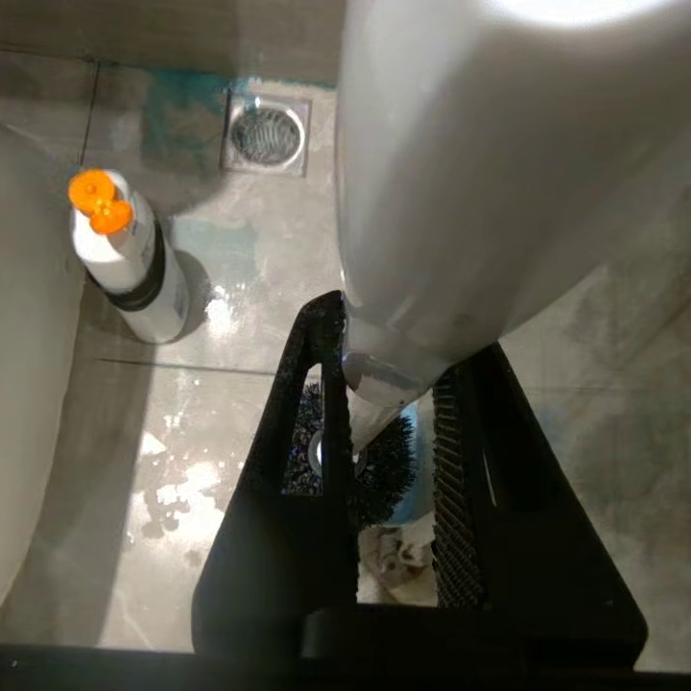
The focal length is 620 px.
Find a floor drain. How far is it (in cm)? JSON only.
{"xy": [267, 118], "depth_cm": 74.3}
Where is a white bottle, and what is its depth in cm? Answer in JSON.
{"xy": [126, 252], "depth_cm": 45.6}
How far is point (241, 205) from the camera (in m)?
0.71
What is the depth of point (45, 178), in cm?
59.2
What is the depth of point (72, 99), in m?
0.72
